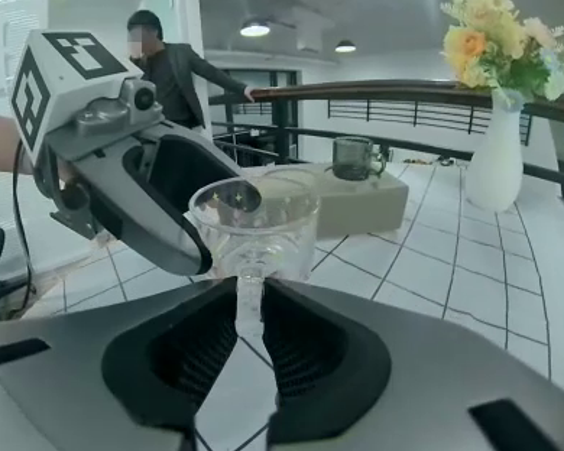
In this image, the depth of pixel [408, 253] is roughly 0.256 metres.
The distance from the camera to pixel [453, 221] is 0.302 metres.
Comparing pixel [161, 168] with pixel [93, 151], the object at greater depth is pixel [161, 168].
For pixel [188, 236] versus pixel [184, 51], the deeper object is pixel [184, 51].
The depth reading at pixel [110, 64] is 0.099 metres.
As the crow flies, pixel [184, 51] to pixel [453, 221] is 1.503 metres.
